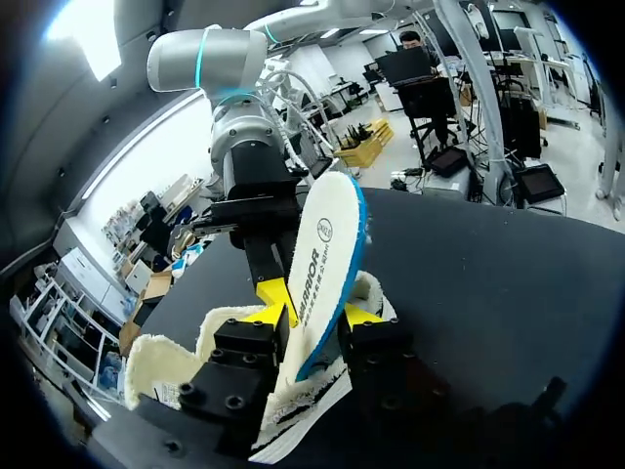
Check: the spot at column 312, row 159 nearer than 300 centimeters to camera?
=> yes
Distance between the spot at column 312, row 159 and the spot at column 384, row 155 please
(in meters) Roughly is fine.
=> approx. 0.88 meters
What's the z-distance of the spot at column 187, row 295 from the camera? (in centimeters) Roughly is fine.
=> approx. 40 centimeters
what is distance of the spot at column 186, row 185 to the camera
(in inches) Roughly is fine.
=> approx. 144 inches
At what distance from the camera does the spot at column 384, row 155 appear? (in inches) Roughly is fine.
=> approx. 85 inches
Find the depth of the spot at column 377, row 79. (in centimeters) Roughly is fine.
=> approx. 487 centimeters
